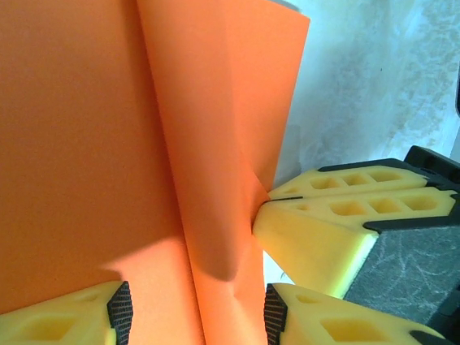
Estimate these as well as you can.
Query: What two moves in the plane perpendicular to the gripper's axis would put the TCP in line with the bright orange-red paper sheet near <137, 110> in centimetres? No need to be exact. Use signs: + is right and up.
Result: -2, 5
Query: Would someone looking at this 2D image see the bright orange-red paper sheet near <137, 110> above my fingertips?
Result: yes
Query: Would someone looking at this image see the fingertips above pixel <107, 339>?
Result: yes
